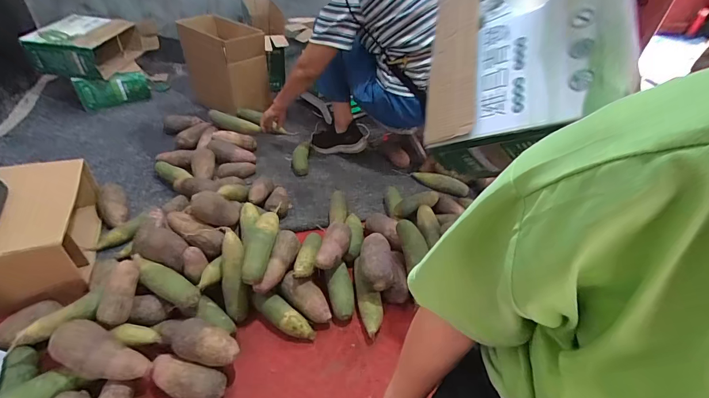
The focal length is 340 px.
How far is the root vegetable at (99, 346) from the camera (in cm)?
63.6
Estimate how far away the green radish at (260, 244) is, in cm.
77.8
